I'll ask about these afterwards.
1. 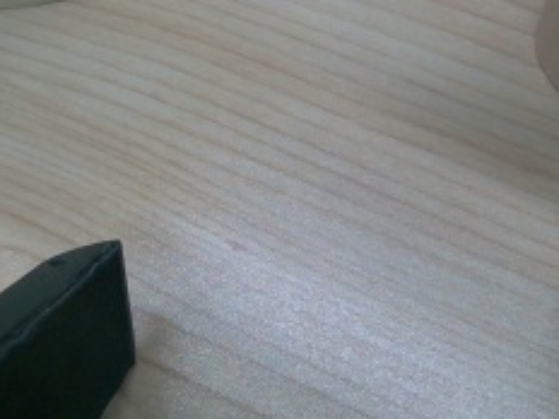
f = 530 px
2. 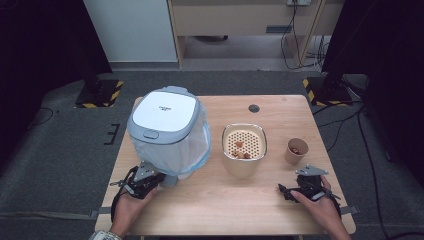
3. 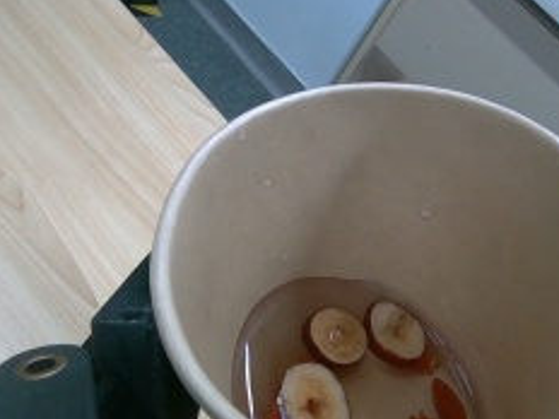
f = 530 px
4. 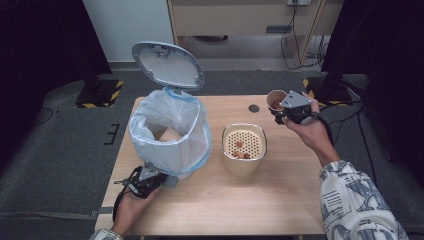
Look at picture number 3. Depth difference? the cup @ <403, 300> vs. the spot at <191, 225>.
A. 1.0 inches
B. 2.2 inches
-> B. 2.2 inches
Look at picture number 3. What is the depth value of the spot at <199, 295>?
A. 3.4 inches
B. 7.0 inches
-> A. 3.4 inches
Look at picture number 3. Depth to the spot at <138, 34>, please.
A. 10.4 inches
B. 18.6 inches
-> B. 18.6 inches
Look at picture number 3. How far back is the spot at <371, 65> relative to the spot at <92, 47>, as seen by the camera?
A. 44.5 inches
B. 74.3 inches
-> A. 44.5 inches
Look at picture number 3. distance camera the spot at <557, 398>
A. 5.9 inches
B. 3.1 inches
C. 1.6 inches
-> B. 3.1 inches
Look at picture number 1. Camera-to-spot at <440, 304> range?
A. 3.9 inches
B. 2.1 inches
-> A. 3.9 inches
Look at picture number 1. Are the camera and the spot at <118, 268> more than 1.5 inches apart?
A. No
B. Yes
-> B. Yes
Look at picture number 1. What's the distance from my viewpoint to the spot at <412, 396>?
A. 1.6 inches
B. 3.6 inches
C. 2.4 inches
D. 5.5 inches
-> B. 3.6 inches
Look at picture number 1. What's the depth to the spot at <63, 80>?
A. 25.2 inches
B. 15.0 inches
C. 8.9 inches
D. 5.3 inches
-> D. 5.3 inches
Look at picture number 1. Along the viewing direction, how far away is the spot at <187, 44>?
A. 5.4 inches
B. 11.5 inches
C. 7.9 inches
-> A. 5.4 inches
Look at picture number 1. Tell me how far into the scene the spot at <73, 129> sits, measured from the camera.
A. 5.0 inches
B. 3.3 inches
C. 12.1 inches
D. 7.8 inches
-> A. 5.0 inches
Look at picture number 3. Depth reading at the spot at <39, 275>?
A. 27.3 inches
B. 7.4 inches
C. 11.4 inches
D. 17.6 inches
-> C. 11.4 inches
